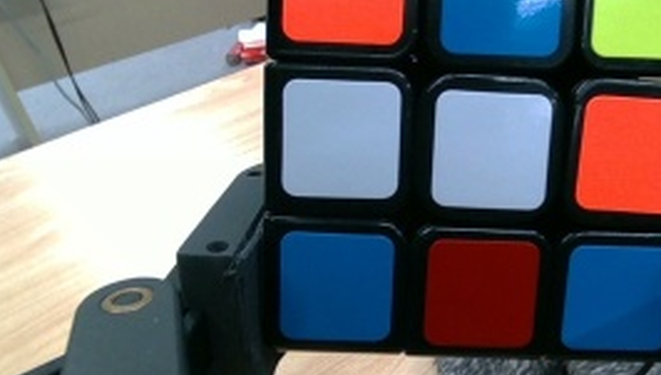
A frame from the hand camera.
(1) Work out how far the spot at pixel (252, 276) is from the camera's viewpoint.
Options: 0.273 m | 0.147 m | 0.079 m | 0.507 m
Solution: 0.079 m
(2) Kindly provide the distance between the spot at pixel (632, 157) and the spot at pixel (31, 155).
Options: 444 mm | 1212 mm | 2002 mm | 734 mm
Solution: 444 mm
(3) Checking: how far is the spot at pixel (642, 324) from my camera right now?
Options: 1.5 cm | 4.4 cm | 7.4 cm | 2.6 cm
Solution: 7.4 cm
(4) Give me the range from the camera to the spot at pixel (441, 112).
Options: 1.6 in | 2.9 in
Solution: 2.9 in
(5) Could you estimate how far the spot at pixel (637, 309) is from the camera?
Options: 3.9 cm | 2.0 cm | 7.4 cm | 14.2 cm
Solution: 7.4 cm
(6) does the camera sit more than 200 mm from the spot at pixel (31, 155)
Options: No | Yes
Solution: Yes
